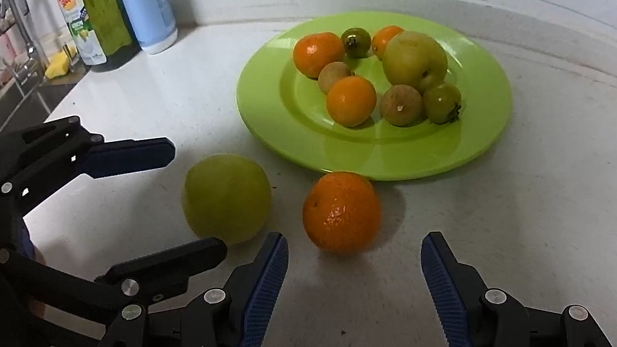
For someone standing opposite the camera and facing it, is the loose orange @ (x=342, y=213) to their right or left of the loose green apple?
left

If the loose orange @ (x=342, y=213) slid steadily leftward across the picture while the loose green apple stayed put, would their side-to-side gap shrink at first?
yes

